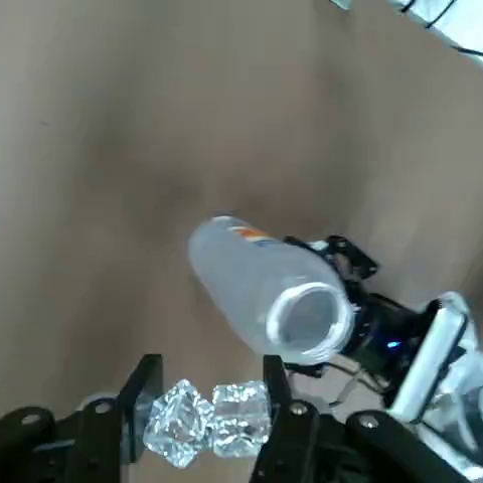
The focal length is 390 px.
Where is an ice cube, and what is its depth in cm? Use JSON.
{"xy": [243, 413], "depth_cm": 12.9}
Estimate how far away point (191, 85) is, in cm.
44.3
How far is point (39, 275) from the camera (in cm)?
43.0
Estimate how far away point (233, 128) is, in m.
0.466
